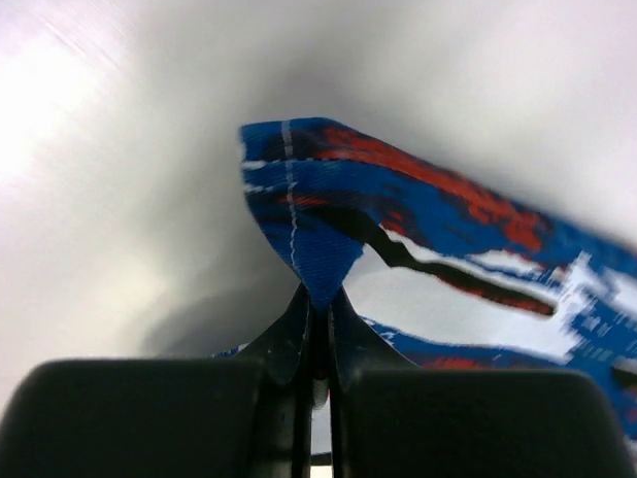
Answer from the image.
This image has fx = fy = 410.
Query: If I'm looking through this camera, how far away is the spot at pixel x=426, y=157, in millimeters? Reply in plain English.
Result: The spot at pixel x=426, y=157 has a depth from the camera of 157 millimeters.
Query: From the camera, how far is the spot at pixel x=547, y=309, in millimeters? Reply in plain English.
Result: The spot at pixel x=547, y=309 appears at a camera distance of 207 millimeters.
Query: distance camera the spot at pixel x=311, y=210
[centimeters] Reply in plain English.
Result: The spot at pixel x=311, y=210 sits 13.7 centimeters from the camera.
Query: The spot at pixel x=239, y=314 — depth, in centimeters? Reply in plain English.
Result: From the lens, the spot at pixel x=239, y=314 is about 16.1 centimeters away.
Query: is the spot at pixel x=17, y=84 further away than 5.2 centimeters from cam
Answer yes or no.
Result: yes
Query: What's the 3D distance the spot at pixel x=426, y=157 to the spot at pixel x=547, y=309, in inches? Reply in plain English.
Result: Measured point to point, the spot at pixel x=426, y=157 and the spot at pixel x=547, y=309 are 4.5 inches apart.
